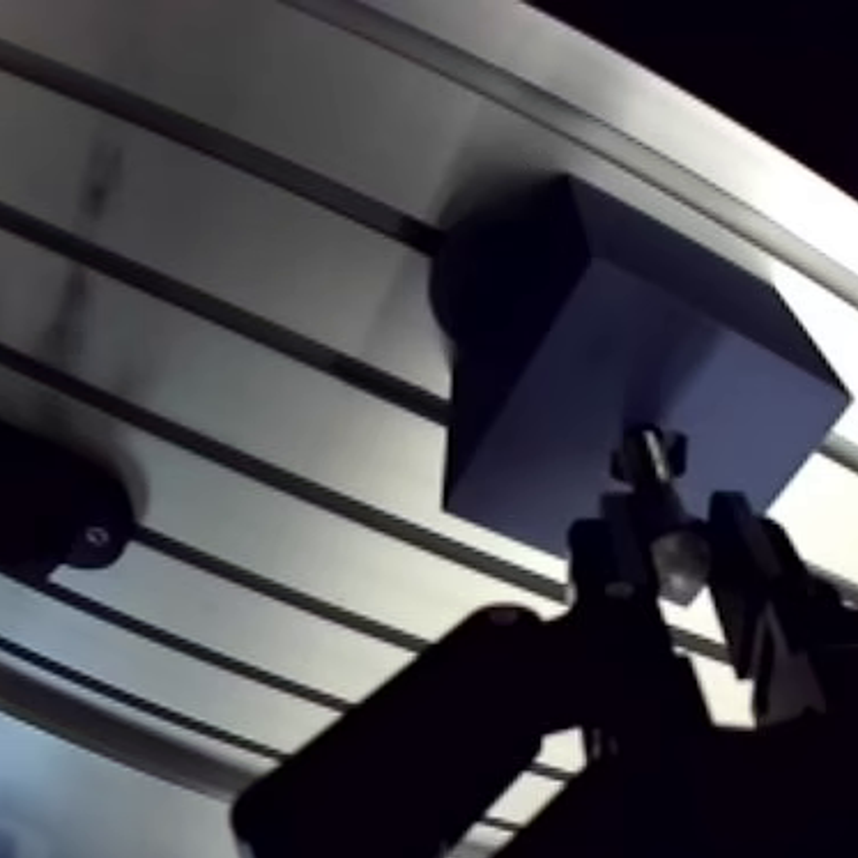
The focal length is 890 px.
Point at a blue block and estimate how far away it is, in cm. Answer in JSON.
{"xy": [617, 332], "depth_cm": 19.2}
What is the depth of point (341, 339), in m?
0.27
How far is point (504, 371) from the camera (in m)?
0.21
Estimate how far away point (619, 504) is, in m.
0.17
